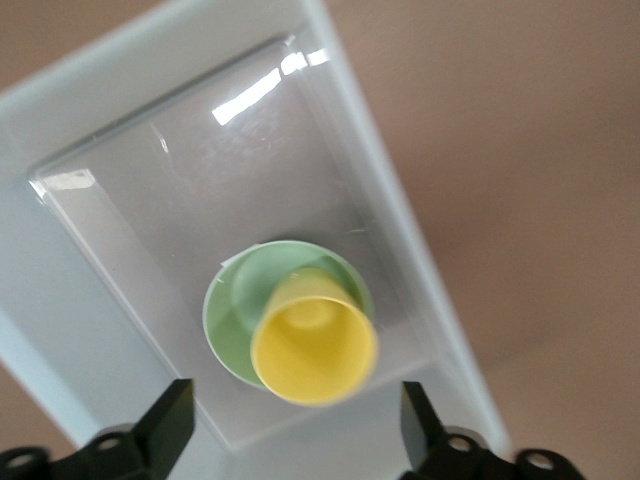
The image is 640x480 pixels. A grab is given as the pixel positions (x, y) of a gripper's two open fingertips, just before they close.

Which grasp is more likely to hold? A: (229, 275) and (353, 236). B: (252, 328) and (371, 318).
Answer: B

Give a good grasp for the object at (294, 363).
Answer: [[245, 325], [377, 313]]

